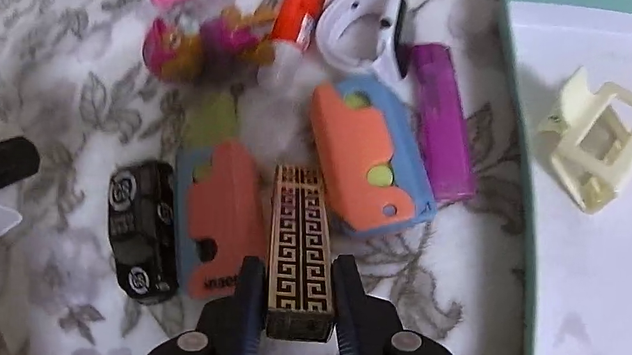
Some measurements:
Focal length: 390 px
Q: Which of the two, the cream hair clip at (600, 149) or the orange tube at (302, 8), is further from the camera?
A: The orange tube.
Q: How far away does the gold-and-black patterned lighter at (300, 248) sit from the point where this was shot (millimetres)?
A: Roughly 124 mm.
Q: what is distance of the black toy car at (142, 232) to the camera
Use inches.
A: Roughly 7 in.
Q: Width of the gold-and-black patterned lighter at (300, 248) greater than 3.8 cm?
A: No.
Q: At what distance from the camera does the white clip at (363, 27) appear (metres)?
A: Roughly 0.21 m.
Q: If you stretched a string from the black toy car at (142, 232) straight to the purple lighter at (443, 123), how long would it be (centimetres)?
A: Roughly 14 cm.
